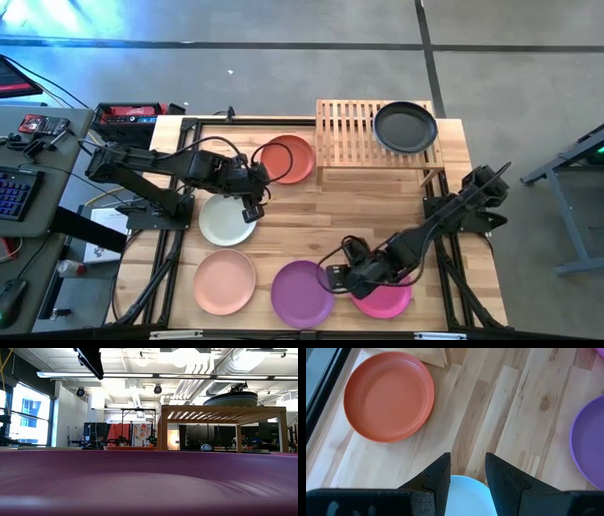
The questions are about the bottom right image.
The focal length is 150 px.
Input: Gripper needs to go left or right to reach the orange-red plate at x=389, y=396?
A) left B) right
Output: A
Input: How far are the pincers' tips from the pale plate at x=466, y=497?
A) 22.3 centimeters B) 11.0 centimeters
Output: A
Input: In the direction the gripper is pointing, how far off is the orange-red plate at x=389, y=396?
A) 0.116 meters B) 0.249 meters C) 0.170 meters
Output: B
